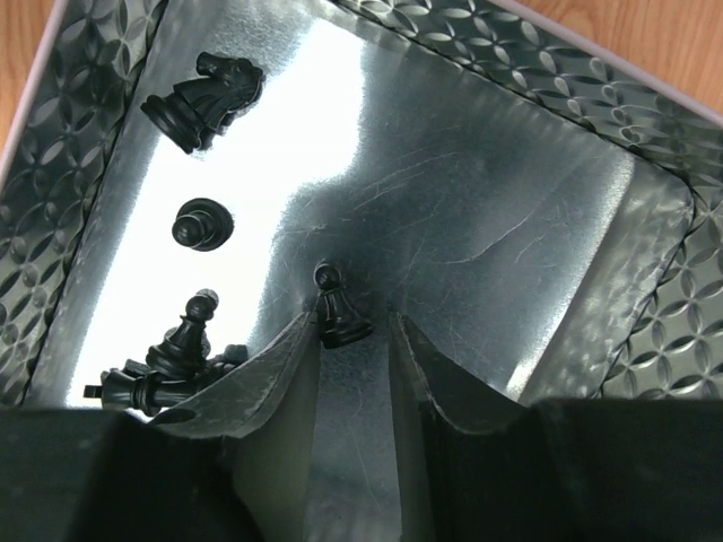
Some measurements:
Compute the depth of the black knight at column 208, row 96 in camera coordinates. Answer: About 12.8 centimeters.
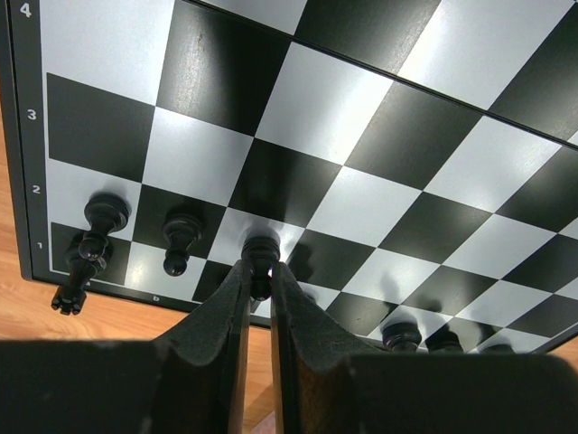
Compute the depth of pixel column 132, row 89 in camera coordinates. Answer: About 11.2 centimeters.
